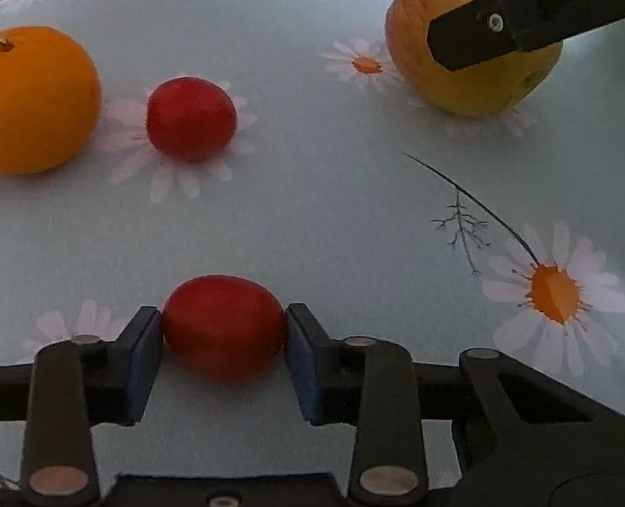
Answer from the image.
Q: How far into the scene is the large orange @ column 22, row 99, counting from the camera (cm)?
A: Approx. 16.1 centimetres
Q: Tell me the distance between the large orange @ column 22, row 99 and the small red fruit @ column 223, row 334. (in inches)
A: Approx. 4.1 inches
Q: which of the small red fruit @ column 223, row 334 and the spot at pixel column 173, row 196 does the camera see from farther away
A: The spot at pixel column 173, row 196
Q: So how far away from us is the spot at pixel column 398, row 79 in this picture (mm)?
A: Approx. 235 millimetres
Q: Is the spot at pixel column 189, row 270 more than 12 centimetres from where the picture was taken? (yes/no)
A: Yes
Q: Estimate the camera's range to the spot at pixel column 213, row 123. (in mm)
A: Approx. 189 millimetres
